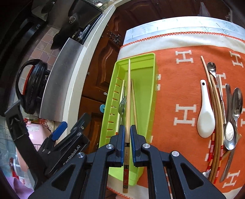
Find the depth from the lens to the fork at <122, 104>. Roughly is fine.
approx. 0.25 m
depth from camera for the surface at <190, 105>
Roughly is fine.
approx. 0.16 m
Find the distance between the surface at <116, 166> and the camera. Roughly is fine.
approx. 0.07 m
